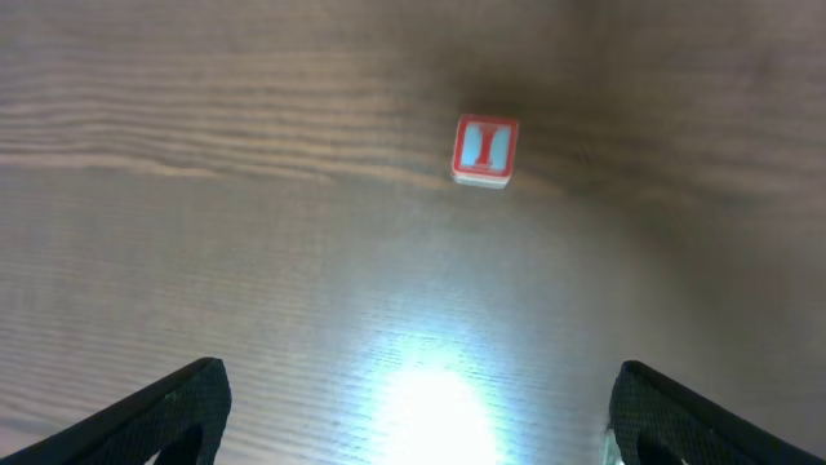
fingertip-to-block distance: 14.9 cm
